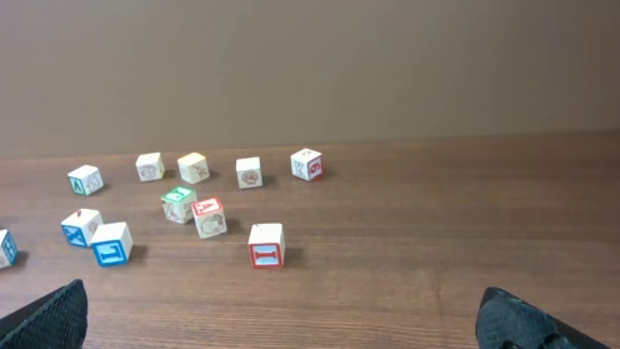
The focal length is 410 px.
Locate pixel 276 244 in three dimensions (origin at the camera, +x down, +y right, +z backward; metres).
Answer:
(0.064, -0.031, -0.374)

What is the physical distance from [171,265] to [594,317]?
0.356 m

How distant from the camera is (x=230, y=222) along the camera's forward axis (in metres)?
0.459

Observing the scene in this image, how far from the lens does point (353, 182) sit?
521mm

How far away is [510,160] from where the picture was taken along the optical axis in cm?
53.8

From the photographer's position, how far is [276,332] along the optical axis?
32.0 centimetres

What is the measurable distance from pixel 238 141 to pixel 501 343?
1.902ft

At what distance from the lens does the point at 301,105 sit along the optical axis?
60.6cm

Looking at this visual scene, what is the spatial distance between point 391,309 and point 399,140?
1.096ft

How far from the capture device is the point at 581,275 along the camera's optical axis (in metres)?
0.353

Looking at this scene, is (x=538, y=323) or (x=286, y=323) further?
(x=286, y=323)

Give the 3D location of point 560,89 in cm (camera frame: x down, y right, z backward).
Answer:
(-11.8, 34.4, -57.6)

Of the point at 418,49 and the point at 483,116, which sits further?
the point at 483,116

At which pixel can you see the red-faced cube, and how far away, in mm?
(209, 215), 426 mm

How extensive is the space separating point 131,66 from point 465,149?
1.644 ft

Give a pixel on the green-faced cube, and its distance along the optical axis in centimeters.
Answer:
(178, 204), 45.1 centimeters

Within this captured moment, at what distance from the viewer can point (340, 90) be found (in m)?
0.592

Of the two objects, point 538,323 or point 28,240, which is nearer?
point 538,323

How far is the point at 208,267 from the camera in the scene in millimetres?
393
